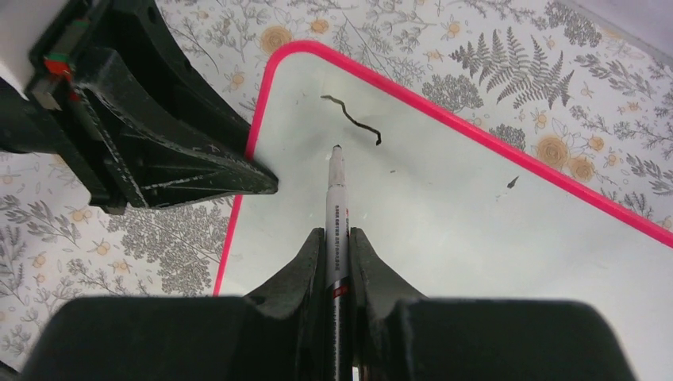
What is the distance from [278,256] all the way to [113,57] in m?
0.17

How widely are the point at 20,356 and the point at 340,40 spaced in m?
0.50

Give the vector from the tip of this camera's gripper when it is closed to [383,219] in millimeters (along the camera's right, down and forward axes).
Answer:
(28, -3, 67)

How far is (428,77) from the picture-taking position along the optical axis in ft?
1.36

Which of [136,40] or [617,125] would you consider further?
[617,125]

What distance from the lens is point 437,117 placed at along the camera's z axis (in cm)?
17.0

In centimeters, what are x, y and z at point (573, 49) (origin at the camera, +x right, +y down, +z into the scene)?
(29.4, -18.3, 42.7)

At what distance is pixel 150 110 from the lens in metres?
0.16

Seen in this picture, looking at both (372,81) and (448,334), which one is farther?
(372,81)

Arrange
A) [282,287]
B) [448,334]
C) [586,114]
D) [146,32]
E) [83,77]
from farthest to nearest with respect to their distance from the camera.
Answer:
[586,114] > [146,32] > [83,77] > [282,287] > [448,334]

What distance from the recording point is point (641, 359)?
20.6 cm

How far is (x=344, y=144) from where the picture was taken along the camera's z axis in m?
0.20

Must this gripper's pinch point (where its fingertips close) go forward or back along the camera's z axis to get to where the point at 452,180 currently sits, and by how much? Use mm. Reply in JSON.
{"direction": "forward", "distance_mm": 37}

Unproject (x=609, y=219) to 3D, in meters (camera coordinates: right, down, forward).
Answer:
(0.136, 0.013, 0.170)

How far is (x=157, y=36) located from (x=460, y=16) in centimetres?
38.0

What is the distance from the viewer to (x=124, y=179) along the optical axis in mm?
182

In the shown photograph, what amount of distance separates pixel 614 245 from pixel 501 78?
30.1cm

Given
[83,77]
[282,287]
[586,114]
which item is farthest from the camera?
[586,114]

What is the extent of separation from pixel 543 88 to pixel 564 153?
84 millimetres

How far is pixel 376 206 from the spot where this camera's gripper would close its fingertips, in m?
0.07

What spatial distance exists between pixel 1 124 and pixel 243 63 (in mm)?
281

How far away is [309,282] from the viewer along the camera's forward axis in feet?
0.29

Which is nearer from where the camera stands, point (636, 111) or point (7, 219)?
point (7, 219)

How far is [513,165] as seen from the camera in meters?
0.17

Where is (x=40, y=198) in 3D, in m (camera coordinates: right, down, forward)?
(-0.336, 0.004, 0.381)

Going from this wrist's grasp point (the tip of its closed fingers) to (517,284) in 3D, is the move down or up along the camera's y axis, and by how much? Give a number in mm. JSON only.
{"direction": "down", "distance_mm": 37}

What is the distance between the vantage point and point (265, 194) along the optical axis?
0.24 metres
